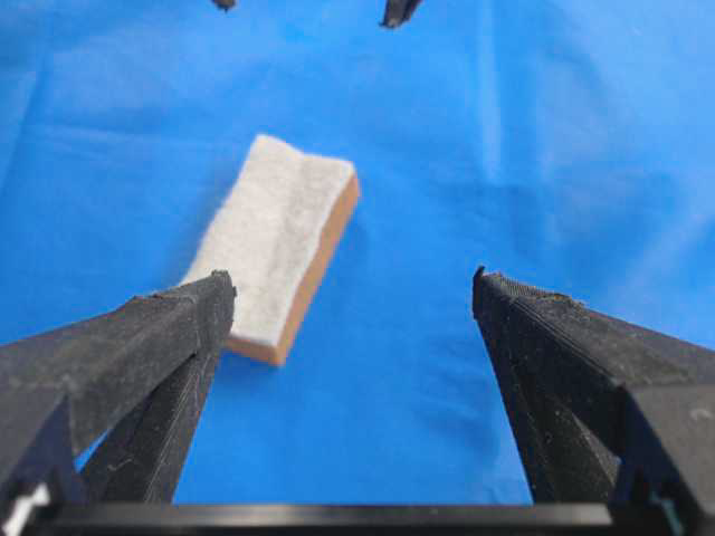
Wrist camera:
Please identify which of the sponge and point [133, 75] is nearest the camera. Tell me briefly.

Looking at the sponge and point [133, 75], what sits nearer the lens is the sponge.

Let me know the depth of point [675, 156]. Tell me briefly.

From the lens, point [675, 156] is about 399 millimeters away.

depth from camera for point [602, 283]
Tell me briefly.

The depth of point [602, 283] is 360 millimeters.

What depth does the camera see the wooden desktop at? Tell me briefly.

I'd need a view that shows the wooden desktop, and this one doesn't.

